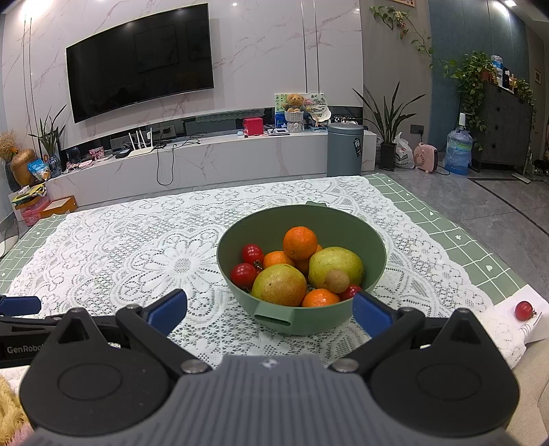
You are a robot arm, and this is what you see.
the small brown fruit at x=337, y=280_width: 2.9 centimetres.
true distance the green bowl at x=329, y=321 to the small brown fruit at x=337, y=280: 5.1 centimetres.
